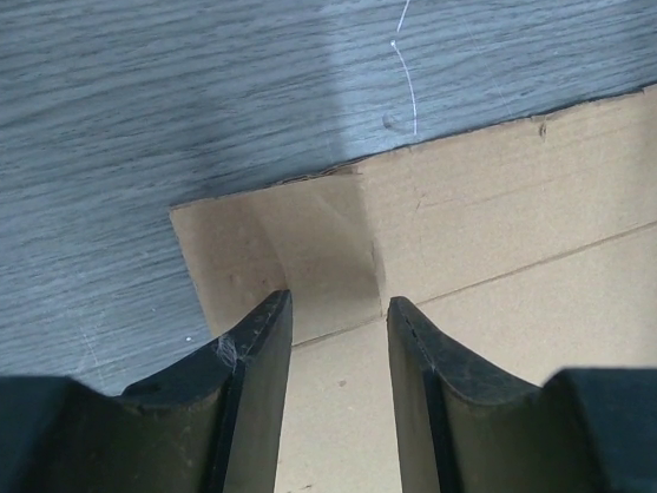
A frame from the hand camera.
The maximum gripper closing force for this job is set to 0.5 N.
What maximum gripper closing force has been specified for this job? The maximum gripper closing force is 0.5 N.
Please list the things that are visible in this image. Two dark gripper fingers, cardboard, grey wood-grain surface
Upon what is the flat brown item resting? On a grey wood-grain surface
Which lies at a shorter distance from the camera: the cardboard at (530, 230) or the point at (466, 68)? the point at (466, 68)
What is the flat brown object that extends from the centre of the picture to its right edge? It is a piece of cardboard.
